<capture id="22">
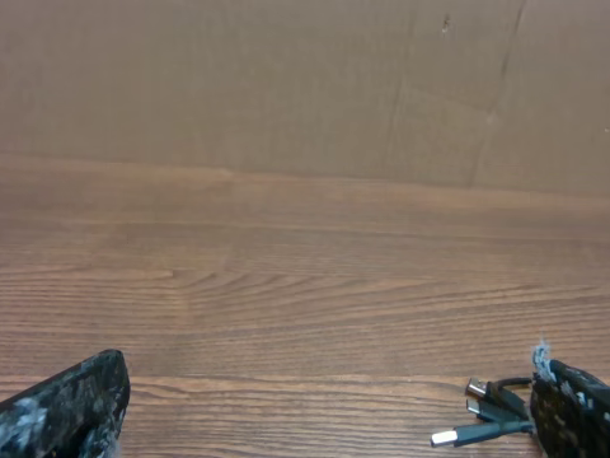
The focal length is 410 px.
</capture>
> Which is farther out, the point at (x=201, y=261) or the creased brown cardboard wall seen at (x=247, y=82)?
Of the point at (x=201, y=261) and the creased brown cardboard wall seen at (x=247, y=82), the one sitting further away is the creased brown cardboard wall seen at (x=247, y=82).
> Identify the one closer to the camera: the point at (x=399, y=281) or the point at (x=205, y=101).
Checking the point at (x=399, y=281) against the point at (x=205, y=101), the one with less depth is the point at (x=399, y=281).
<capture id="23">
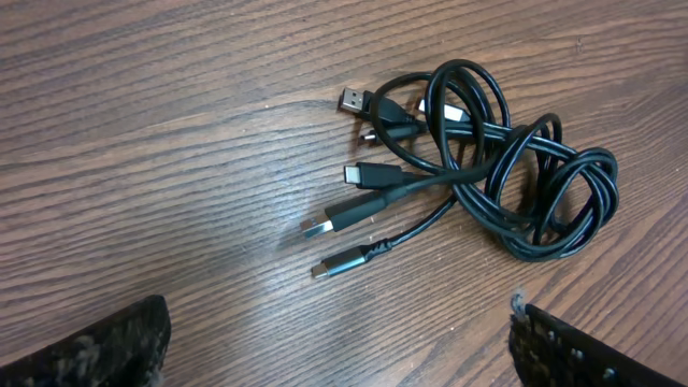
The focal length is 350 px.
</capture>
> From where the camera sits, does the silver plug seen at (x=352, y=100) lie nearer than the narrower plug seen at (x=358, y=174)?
No.
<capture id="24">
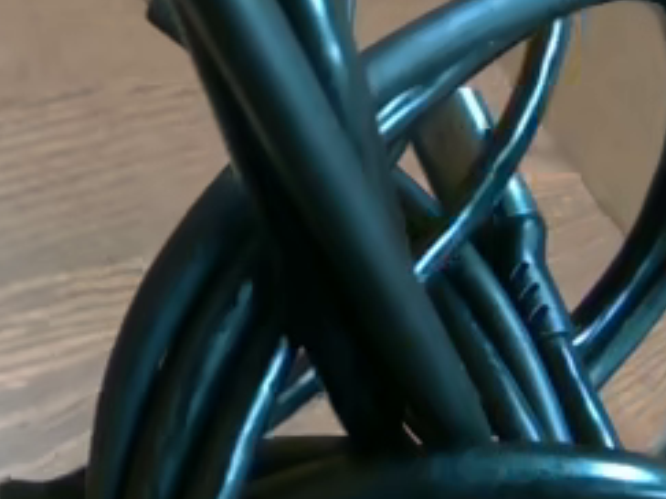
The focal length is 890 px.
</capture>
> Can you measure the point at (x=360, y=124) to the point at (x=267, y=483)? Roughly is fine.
The direct distance between the point at (x=360, y=124) and the point at (x=267, y=483) works out to 3 centimeters.
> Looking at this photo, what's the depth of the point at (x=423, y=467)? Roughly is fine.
From the viewpoint of this photo, the point at (x=423, y=467) is 8 centimeters away.
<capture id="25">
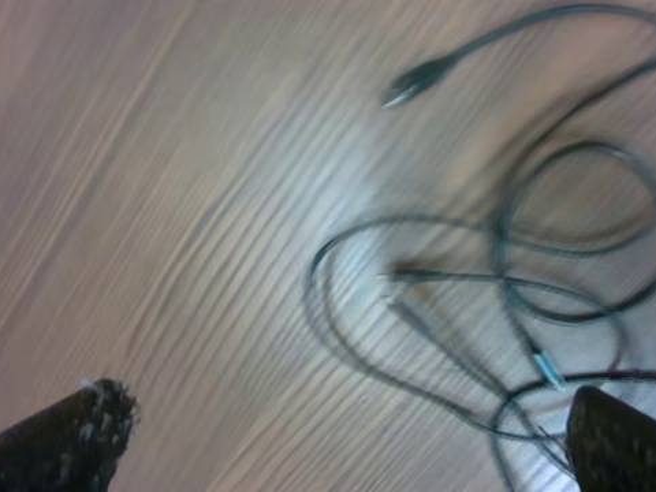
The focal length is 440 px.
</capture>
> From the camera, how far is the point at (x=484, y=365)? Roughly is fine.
In this image, the depth of the point at (x=484, y=365) is roughly 29 centimeters.
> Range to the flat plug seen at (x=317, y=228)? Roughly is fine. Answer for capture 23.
The range from the camera to the flat plug seen at (x=317, y=228) is 15 centimeters.
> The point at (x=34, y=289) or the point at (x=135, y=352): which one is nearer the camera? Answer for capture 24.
Of the point at (x=135, y=352) and the point at (x=34, y=289), the one nearer the lens is the point at (x=135, y=352).
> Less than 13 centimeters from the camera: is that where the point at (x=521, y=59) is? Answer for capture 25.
No.
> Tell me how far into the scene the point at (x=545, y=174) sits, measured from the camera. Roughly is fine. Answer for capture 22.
The point at (x=545, y=174) has a depth from the camera of 64 centimeters.
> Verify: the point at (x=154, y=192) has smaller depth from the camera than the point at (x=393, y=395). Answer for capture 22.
No.
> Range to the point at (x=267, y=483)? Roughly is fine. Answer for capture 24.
The point at (x=267, y=483) appears at a camera distance of 8 centimeters.
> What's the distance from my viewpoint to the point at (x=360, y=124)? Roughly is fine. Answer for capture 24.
The distance from the camera to the point at (x=360, y=124) comes out to 7 centimeters.
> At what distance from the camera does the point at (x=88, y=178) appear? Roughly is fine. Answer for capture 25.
The range from the camera to the point at (x=88, y=178) is 33 centimeters.
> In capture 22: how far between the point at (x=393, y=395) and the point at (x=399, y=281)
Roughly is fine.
The distance separating the point at (x=393, y=395) and the point at (x=399, y=281) is roughly 14 centimeters.
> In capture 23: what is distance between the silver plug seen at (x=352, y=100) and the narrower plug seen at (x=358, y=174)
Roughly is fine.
The actual distance between the silver plug seen at (x=352, y=100) and the narrower plug seen at (x=358, y=174) is close to 7 centimeters.
